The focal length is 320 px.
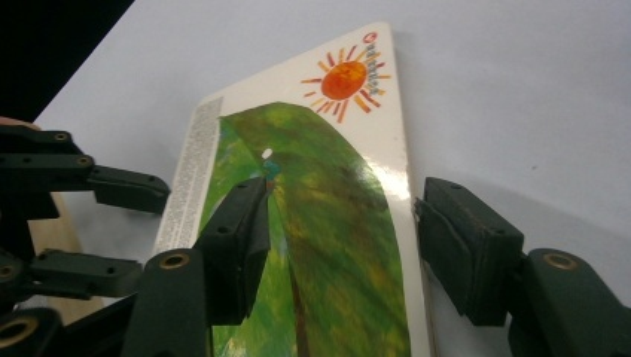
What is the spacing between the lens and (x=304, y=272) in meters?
0.10

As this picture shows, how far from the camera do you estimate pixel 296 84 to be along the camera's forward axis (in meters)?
0.17

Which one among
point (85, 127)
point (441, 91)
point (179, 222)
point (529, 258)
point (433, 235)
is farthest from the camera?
point (85, 127)

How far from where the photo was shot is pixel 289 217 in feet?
0.37

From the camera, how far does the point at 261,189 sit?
9.2 cm

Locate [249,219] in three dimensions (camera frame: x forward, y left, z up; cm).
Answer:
(7.7, 1.6, -1.0)

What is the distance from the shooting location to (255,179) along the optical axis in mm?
97

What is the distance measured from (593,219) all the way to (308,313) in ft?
0.29

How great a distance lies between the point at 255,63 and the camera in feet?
0.71

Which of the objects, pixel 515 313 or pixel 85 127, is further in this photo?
pixel 85 127

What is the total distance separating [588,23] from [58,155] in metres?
0.25

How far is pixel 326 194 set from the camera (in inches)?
4.50

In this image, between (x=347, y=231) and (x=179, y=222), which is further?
(x=179, y=222)

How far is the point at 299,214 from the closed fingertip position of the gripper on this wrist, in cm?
1.5

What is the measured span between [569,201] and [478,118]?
0.04 m

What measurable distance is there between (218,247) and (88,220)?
214 mm

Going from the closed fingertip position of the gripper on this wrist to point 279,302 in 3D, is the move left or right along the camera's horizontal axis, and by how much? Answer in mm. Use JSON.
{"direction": "left", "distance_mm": 20}

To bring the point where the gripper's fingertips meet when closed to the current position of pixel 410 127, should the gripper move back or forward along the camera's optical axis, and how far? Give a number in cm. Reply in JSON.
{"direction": "forward", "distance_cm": 2.7}

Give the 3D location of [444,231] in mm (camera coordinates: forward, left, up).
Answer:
(81, -32, -13)

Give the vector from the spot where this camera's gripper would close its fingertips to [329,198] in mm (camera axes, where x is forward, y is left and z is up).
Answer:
(0, 4, 0)

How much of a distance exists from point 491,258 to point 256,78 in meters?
0.16

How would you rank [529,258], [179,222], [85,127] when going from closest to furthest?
[529,258] → [179,222] → [85,127]

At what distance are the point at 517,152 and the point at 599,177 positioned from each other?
0.02 metres

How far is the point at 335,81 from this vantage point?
0.16 metres

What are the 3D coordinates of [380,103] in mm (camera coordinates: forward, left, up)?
(129, -26, 30)

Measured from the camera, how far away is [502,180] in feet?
0.37

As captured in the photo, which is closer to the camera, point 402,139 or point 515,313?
point 515,313
